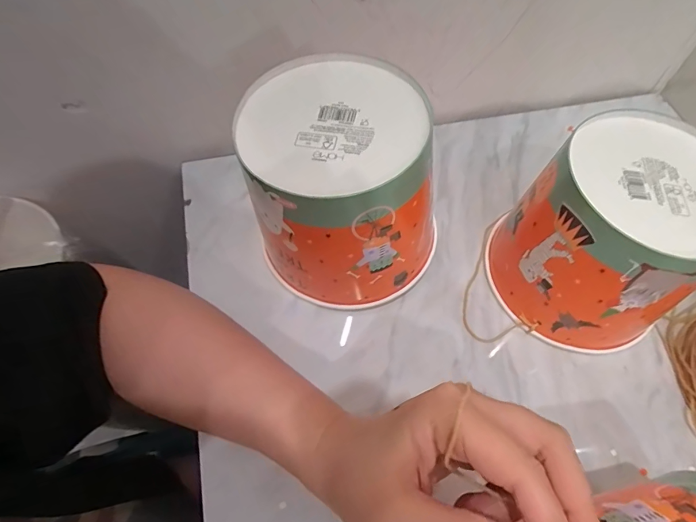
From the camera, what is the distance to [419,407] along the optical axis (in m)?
0.184

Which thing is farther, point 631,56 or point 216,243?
point 631,56

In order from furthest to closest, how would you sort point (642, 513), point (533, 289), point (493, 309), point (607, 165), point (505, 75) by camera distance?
1. point (505, 75)
2. point (493, 309)
3. point (533, 289)
4. point (607, 165)
5. point (642, 513)

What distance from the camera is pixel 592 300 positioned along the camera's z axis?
0.898 ft

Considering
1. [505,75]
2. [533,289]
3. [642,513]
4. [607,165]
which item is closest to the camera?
[642,513]

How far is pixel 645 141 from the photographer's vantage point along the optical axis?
0.884 feet

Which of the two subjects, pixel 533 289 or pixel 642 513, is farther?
pixel 533 289

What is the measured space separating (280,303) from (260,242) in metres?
0.068

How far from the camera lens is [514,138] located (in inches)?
17.68

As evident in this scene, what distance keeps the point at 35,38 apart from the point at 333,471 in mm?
395

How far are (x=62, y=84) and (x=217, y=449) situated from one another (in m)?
0.350

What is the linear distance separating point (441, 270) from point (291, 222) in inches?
6.47

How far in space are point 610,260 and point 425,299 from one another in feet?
0.507

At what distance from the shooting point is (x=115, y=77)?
0.405 metres

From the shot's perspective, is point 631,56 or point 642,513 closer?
point 642,513

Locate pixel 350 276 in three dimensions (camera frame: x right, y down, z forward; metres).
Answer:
(0.004, 0.012, 0.308)

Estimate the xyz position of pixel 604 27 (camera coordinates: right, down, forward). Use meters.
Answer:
(0.277, -0.251, 0.404)

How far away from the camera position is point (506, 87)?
447 millimetres

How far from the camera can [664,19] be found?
0.403m

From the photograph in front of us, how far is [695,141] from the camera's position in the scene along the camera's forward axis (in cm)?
26.3

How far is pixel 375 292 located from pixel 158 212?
0.961 feet

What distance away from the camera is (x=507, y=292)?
1.105 feet

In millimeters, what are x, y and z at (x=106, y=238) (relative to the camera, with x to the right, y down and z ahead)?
(-274, -25, 493)
